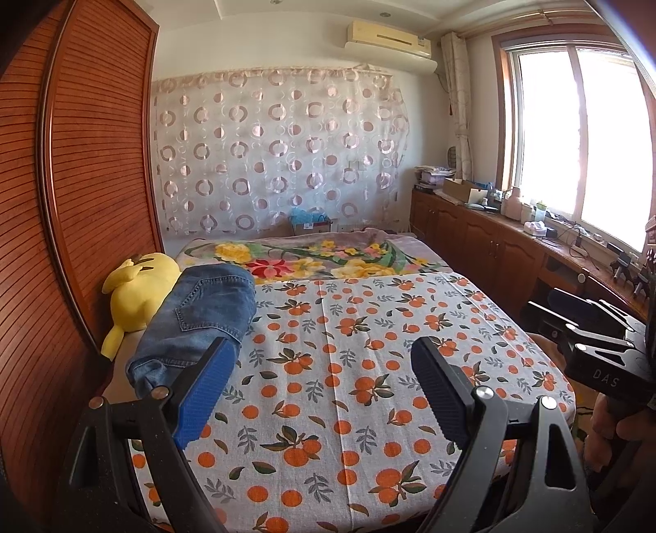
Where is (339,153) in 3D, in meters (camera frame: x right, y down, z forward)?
(0.158, -1.057, 2.033)

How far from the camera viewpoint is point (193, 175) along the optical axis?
1863mm

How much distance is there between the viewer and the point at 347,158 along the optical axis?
206.0 cm

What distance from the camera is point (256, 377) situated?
325 millimetres

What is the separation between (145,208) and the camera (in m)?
1.00

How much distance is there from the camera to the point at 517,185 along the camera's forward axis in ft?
4.93

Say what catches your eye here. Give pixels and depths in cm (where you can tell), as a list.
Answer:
- orange-print sheet (348, 347): 38.2 cm
- floral blanket (311, 258): 131.5 cm
- wooden wardrobe (82, 205)
- yellow plush toy (140, 291): 62.6 cm

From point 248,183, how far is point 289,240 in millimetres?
862

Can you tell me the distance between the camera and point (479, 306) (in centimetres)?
47.6

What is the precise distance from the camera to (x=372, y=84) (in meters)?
1.77

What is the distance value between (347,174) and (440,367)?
88.53 inches

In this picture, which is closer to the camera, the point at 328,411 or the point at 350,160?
the point at 328,411

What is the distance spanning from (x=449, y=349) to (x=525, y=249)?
127.8cm

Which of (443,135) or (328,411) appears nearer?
(328,411)

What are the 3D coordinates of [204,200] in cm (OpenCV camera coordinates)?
(-102.9, -64.9, 198.5)

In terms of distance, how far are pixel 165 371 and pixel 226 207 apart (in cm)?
203.8

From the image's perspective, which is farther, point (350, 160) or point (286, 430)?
point (350, 160)

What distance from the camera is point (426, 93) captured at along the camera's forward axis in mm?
1852
